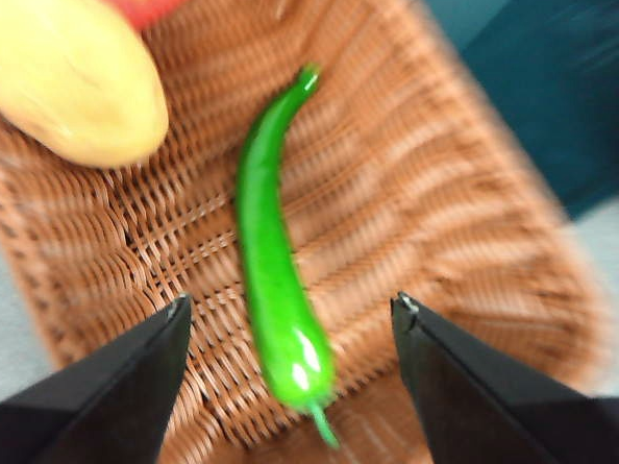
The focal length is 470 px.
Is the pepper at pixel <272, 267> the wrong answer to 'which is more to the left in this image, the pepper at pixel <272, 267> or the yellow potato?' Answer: yes
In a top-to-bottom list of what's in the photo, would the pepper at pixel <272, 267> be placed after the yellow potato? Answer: yes
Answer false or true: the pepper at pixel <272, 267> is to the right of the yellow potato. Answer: true
